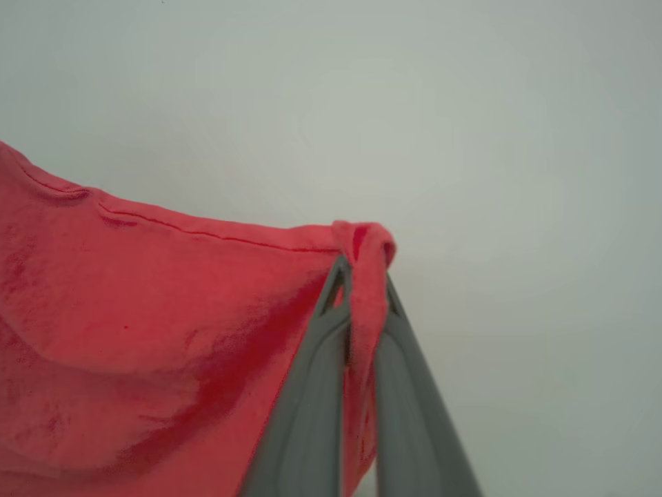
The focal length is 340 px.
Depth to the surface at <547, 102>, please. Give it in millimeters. The camera sees the surface at <547, 102> at a depth of 247mm.
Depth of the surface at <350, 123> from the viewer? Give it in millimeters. The surface at <350, 123> appears at a camera distance of 308mm.
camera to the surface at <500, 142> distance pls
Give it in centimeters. The camera is separated from the surface at <500, 142> by 26.8cm.
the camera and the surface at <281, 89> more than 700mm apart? No
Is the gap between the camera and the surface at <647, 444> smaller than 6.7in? No
